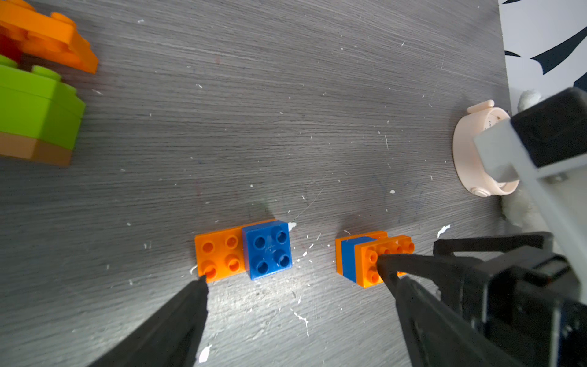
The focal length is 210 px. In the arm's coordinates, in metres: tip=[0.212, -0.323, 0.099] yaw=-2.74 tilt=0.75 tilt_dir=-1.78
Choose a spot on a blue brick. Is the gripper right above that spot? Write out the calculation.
Blue brick: at (266, 237)
Where the gripper would land: (262, 265)
Offset right in the image ≈ 0.003 m
Offset up in the image ≈ 0.016 m
Image right, in the arm's axes = (cos(yaw), sin(yaw)) = (cos(-2.74), sin(-2.74)) = (-0.920, -0.391)
Image up, in the arm's axes = (-sin(yaw), cos(yaw)) = (0.391, -0.920)
Move = offset right × image right + offset up × image up = 0.003 × (-0.920, -0.391) + 0.016 × (0.391, -0.920) = (0.003, -0.016) m
New position = tip + move = (0.212, -0.323) + (0.003, -0.016) = (0.215, -0.339) m
Distance to move = √(0.003² + (-0.016)²) = 0.016 m
Lined up (within 0.02 m)? 0.016 < 0.02, so yes
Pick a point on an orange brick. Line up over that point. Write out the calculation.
Orange brick: at (219, 246)
Where the gripper would land: (262, 265)
Offset right in the image ≈ -0.025 m
Offset up in the image ≈ 0.010 m
Image right, in the arm's axes = (cos(yaw), sin(yaw)) = (cos(-2.74), sin(-2.74)) = (-0.920, -0.391)
Image up, in the arm's axes = (-sin(yaw), cos(yaw)) = (0.391, -0.920)
Move = offset right × image right + offset up × image up = -0.025 × (-0.920, -0.391) + 0.010 × (0.391, -0.920) = (0.027, 0.001) m
New position = tip + move = (0.212, -0.323) + (0.027, 0.001) = (0.239, -0.322) m
Distance to move = √(0.027² + 0.001²) = 0.027 m
Lined up before moving (within 0.02 m)? 0.027 ≥ 0.02, so no
